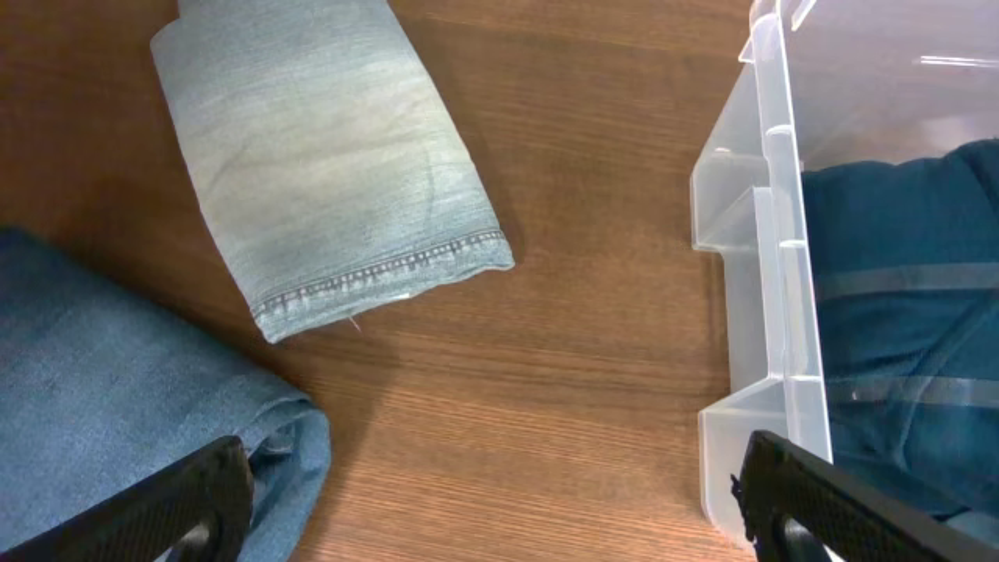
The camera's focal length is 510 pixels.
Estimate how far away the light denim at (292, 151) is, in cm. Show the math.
Physical span ≈ 15.8 cm
Edge pixels: (194, 184), (440, 102)
Span in pixels = √((440 − 194)² + (184 − 102)²) = 259 px
Distance from the camera = focal length × physical span ÷ span in pixels = 510 × 15.8 ÷ 259 = 31.1 cm
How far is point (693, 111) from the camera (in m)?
0.367
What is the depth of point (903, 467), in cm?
23.2
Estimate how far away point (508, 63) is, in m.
0.380
